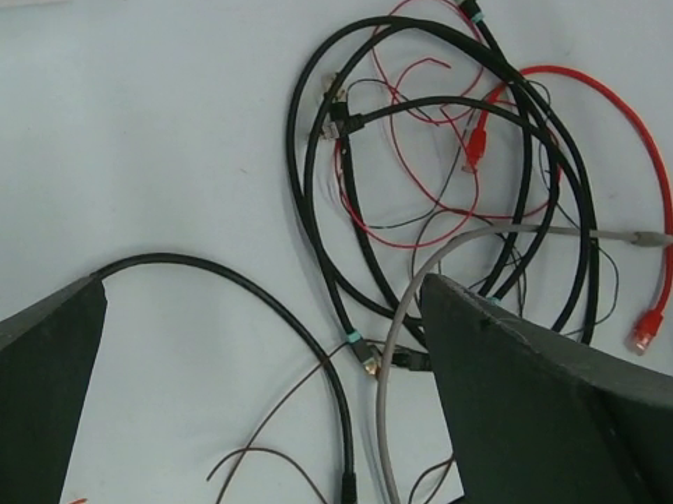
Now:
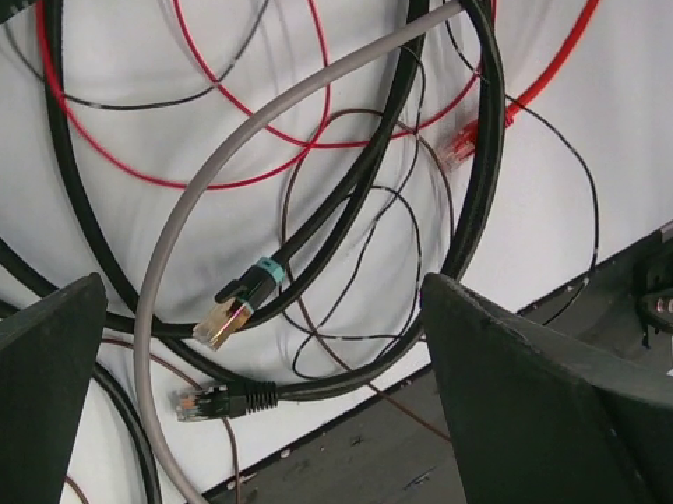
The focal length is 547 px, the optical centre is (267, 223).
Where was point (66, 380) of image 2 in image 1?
on the gripper
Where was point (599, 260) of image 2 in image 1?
hidden
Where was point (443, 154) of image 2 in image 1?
hidden
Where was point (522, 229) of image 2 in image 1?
hidden
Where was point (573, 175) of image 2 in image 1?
hidden
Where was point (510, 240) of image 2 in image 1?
hidden
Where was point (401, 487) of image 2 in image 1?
out of view
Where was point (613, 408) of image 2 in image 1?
on the gripper
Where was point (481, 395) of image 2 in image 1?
on the gripper
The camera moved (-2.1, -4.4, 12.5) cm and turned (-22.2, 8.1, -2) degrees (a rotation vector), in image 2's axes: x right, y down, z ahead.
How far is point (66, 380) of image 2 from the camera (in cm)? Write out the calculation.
In image 1: it moves with the camera, so can't triangulate
Depth ≈ 12.0 cm
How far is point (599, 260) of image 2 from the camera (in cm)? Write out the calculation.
In image 1: hidden, so can't triangulate
Depth ≈ 35.6 cm
